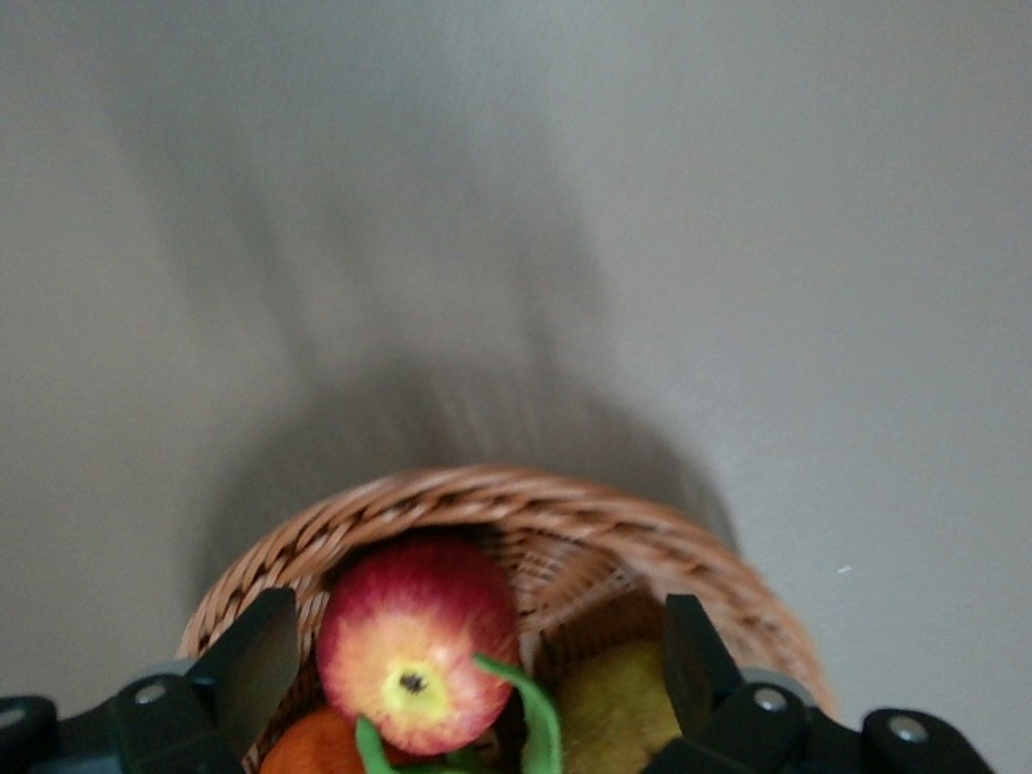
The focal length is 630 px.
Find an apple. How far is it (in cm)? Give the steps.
Location: (424, 603)
Edge pixels: (388, 740), (455, 538)
Span in the image = √((455 - 388)² + (740 - 538)²) = 213 px
True span ≈ 6.6 cm
Distance = focal length × true span / span in the image = 630 × 6.6 / 213 = 19.5 cm
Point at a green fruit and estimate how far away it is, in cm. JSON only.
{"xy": [615, 702], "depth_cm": 21.7}
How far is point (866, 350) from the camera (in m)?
0.239
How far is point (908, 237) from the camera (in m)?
0.230
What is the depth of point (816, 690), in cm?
20.6
